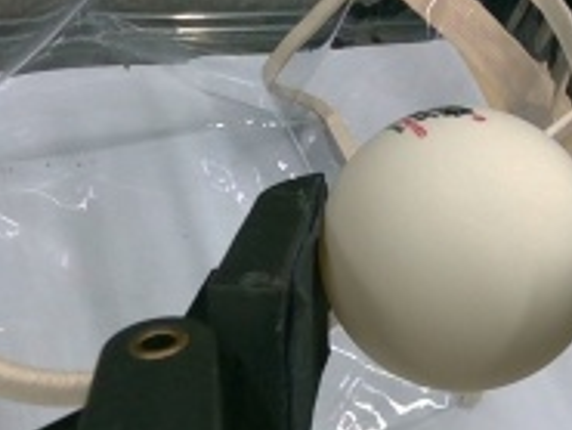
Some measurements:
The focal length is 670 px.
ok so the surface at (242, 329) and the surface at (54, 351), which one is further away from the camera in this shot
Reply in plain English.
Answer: The more distant is the surface at (54, 351).
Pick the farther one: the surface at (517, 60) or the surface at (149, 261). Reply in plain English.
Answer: My answer is the surface at (149, 261).
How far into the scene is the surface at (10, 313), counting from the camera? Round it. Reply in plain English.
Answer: Its depth is about 0.35m.
